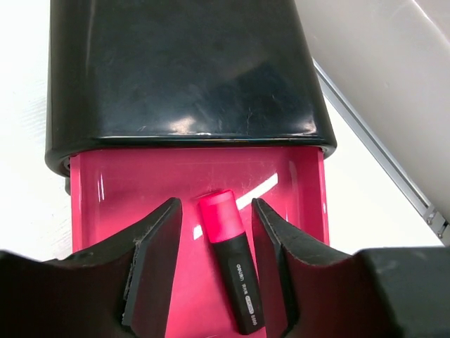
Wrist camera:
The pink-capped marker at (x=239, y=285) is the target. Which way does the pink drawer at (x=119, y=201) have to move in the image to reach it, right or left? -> right
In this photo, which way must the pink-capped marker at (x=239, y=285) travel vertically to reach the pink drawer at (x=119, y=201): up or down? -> up
